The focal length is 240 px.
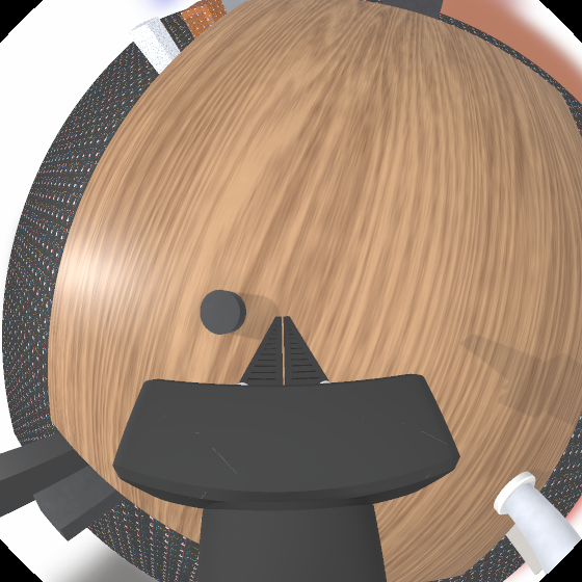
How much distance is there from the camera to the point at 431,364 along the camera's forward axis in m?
0.227

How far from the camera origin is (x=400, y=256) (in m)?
0.241

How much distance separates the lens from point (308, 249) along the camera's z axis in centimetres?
25.6

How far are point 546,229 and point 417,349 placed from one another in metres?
0.306

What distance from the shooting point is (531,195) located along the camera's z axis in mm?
213

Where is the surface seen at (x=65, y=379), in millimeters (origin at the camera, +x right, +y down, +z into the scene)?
(-463, 183, 308)

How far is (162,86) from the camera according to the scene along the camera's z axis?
330 millimetres

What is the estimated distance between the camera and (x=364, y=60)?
0.268 metres

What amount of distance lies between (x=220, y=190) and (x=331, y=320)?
0.689 ft

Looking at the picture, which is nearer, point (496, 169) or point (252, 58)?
point (496, 169)

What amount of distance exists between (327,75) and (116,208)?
1.362 ft

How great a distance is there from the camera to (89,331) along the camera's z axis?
0.299 meters

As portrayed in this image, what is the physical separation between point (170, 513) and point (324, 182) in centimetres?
59.4

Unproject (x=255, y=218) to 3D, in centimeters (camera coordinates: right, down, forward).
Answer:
(-4.2, -8.5, 26.8)

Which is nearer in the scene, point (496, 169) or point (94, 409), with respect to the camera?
point (496, 169)

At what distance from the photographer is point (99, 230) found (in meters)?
0.311
